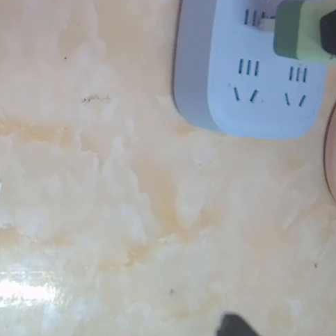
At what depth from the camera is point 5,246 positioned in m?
0.231

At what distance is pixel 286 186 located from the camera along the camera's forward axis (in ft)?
1.211

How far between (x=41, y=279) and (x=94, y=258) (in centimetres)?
3.3

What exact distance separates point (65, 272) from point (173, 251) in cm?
7.6

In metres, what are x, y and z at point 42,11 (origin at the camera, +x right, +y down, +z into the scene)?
(-0.061, -0.071, 0.215)

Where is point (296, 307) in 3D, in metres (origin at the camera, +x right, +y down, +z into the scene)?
(0.084, 0.090, 0.403)

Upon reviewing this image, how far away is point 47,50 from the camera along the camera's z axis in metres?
0.222

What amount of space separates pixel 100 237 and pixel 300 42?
140mm

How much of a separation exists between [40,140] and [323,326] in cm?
29.1

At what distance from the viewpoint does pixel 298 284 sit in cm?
40.0

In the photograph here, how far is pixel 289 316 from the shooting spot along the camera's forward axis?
401mm

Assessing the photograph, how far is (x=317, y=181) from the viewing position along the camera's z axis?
39.2 cm

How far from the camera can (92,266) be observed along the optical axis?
27.0cm

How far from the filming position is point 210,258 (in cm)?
33.2

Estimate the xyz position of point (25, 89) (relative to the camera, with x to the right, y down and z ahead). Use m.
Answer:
(-0.070, -0.035, 0.219)

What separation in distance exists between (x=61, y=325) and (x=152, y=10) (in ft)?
0.554

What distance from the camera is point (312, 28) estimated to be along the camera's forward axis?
9.55 inches
